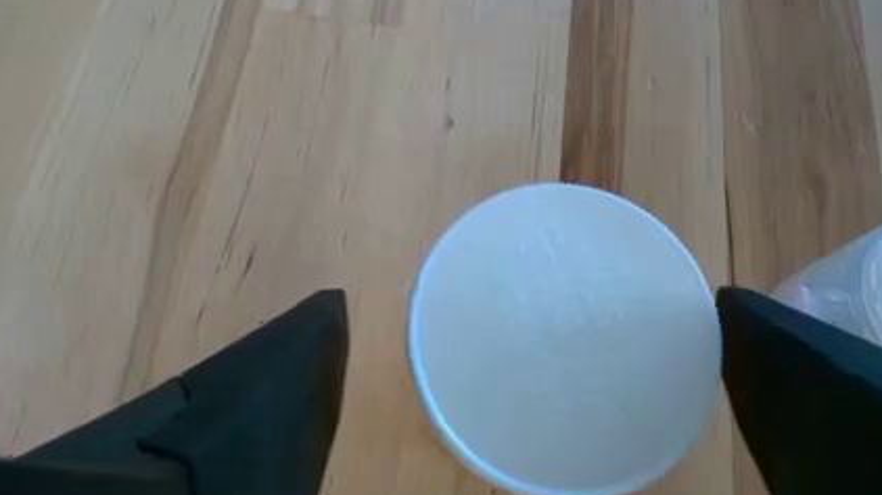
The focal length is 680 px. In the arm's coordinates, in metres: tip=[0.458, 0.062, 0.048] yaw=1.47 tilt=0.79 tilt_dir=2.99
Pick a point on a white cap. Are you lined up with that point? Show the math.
White cap: pixel (563, 322)
Where the gripper would land if it went straight down: (543, 315)
Offset right in the picture ≈ 0.001 m
Offset up in the picture ≈ -0.005 m
Picture right, in the arm's axes = (cos(yaw), sin(yaw)) = (cos(1.47), sin(1.47)) = (0.101, 0.995)
Picture up, in the arm's axes = (-sin(yaw), cos(yaw)) = (-0.995, 0.101)
Move = offset right × picture right + offset up × picture up = 0.001 × (0.101, 0.995) + (-0.005) × (-0.995, 0.101) = (0.005, 0.000) m
Goal = tip + move = (0.458, 0.062) + (0.005, 0.000) = (0.463, 0.062) m
Length of the move = √(0.005² + 0.000²) = 0.005 m
Lined up (within 0.02 m)? 0.005 < 0.02, so yes
